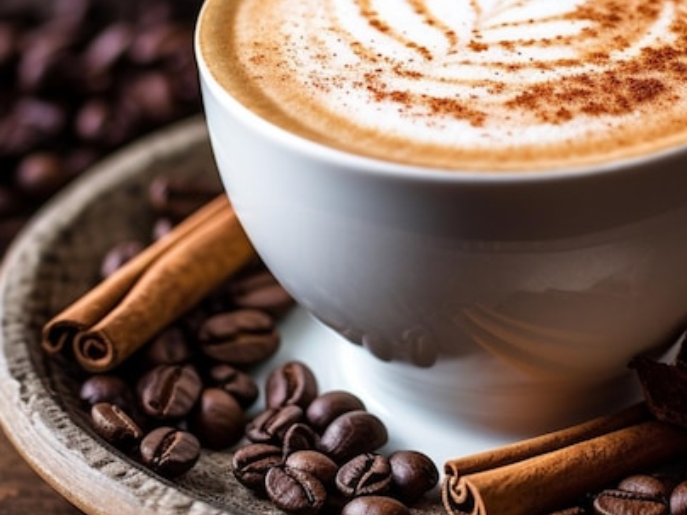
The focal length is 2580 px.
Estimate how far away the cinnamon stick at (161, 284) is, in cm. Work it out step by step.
Opposite edges: (47, 352), (234, 212)
True size ≈ 4.1 cm
Size in the image = √((234 - 47)² + (352 - 212)²) = 234 px
Depth = focal length × true size / size in the image = 2580 × 4.1 / 234 = 45.2 cm
